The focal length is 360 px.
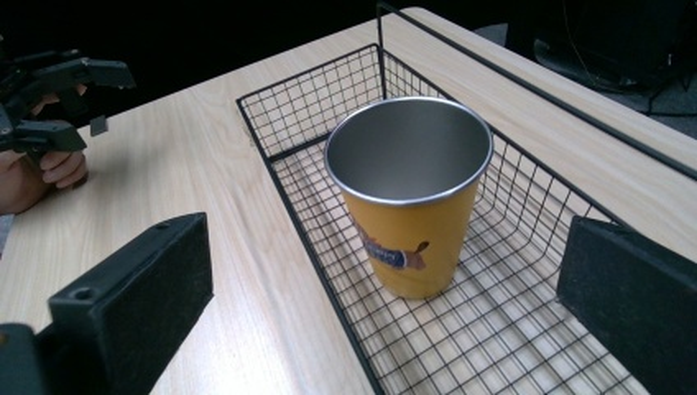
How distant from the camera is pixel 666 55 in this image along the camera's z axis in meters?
1.24

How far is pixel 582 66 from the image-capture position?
147.2cm

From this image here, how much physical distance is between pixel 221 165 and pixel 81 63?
0.16 meters

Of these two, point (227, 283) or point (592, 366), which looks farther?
point (227, 283)

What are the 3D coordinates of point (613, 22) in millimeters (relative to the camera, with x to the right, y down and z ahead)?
(985, -648, 1313)

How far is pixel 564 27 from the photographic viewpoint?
145.7 centimetres

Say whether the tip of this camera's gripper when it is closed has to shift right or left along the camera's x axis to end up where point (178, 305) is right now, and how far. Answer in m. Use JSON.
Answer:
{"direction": "left", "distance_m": 0.045}

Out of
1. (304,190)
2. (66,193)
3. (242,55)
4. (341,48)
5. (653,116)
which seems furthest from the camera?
(653,116)

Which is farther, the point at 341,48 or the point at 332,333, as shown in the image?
the point at 341,48

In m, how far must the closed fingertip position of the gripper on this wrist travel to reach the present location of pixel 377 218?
0.06

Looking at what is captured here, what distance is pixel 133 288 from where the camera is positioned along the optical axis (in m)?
0.06

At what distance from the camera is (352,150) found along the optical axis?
0.21m

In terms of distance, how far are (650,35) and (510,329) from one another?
1.54 metres

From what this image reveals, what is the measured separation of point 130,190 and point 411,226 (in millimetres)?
337

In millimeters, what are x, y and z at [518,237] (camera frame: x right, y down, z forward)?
(127, 30, 266)

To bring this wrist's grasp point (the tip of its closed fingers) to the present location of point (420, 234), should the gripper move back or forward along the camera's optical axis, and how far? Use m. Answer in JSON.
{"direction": "forward", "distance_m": 0.065}

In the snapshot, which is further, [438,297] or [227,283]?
[227,283]

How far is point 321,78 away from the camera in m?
0.48

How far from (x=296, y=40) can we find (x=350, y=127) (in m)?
1.06

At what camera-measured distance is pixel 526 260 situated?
251mm

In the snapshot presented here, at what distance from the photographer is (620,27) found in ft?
4.28

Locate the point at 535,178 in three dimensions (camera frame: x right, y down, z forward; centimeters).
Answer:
(15.9, -1.6, 30.2)

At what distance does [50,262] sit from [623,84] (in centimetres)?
179.2

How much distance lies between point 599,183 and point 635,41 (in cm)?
141.1

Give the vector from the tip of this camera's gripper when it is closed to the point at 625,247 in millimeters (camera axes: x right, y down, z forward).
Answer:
(41, 2, -49)

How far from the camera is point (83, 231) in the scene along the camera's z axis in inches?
13.76

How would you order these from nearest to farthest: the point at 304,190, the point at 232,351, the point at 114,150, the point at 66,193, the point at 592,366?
the point at 592,366
the point at 232,351
the point at 304,190
the point at 66,193
the point at 114,150
